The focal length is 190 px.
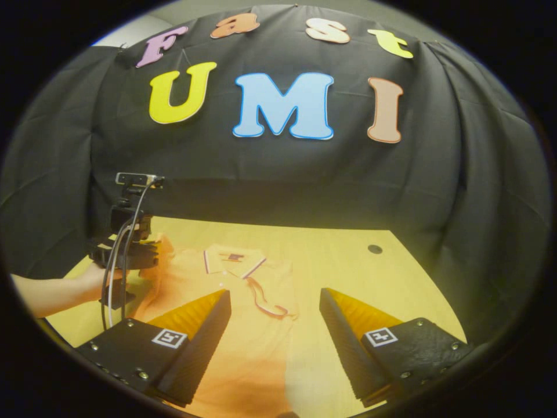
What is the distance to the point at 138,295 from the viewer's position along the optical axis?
0.962 ft

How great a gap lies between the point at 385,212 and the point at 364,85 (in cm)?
57.9

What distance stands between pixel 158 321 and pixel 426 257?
93.2cm

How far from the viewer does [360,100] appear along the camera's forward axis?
20.01 inches

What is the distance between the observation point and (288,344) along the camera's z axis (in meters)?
0.252

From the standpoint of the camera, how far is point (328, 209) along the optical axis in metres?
0.678

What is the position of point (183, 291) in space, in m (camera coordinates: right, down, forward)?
(-0.216, 0.212, 0.341)

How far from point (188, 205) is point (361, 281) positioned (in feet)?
2.220

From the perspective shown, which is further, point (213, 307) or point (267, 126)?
point (267, 126)

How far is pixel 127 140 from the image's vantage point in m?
0.561

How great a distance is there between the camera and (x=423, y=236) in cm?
60.4

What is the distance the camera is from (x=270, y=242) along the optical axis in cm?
57.4

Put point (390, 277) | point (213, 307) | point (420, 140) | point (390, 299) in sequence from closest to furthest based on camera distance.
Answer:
point (213, 307), point (390, 299), point (390, 277), point (420, 140)

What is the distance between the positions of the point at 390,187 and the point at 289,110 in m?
0.491

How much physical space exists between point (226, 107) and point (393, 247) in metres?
0.813

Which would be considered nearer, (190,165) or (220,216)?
(190,165)

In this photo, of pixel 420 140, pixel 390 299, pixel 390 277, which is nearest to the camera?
pixel 390 299

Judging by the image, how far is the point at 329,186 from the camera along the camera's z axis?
0.646 m

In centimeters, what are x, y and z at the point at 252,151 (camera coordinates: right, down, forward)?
(-9.0, -22.3, 60.6)

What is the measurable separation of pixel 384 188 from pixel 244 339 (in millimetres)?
700

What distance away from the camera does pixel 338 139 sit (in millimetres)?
577

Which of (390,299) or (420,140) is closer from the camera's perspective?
(390,299)

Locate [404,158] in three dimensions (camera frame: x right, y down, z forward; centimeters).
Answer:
(48.6, -22.5, 56.8)
